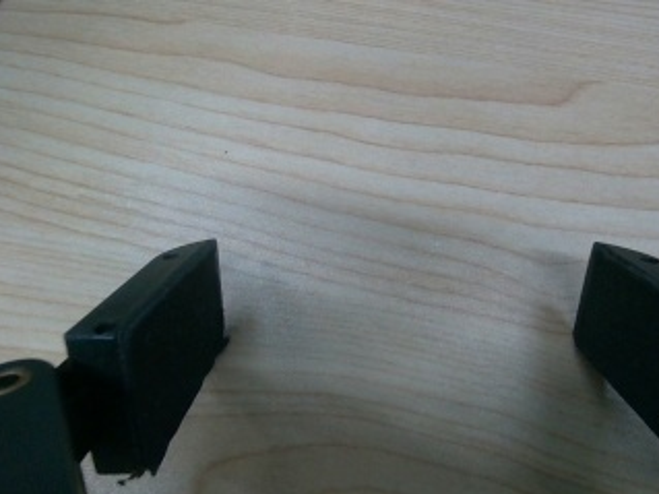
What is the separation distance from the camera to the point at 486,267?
10.6 centimetres

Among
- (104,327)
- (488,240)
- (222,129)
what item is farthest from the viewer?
(222,129)

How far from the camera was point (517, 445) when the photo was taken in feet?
0.288

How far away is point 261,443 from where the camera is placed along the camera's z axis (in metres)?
0.091

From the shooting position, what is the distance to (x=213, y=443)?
9.2 centimetres

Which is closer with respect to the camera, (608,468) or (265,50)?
(608,468)

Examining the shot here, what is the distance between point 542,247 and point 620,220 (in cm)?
2.3

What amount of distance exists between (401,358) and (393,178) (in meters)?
0.048

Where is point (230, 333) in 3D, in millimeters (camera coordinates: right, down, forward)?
(-22, 20, 102)

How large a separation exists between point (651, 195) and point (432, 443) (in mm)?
87

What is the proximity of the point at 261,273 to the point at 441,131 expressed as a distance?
0.065 metres

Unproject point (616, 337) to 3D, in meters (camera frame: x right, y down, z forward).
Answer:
(0.050, 0.016, 0.075)

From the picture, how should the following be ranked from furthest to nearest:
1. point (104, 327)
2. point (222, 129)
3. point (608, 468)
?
point (222, 129), point (608, 468), point (104, 327)

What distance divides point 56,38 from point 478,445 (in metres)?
0.176

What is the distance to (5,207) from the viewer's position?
122 mm

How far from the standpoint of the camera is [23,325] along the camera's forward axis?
10.6 cm

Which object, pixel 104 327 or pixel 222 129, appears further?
pixel 222 129

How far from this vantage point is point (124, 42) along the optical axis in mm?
152

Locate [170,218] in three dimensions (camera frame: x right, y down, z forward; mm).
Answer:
(-41, -7, 118)

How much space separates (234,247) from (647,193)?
0.108 metres

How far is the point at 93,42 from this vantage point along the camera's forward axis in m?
0.152

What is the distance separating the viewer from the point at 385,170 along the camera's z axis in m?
0.121

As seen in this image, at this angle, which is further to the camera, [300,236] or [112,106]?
[112,106]
